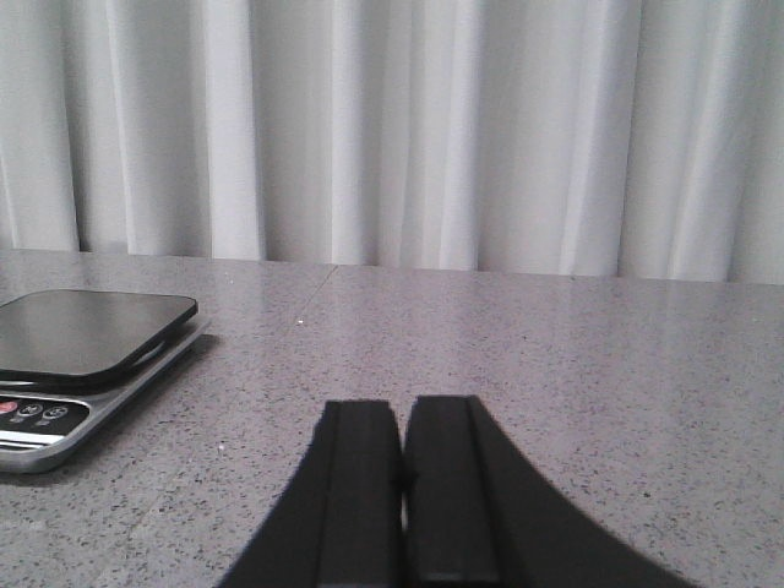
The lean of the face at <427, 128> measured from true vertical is 2 deg.
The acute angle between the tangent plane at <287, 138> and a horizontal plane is 89 deg.
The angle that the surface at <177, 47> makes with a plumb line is 1 deg.
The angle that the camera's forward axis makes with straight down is 73 deg.
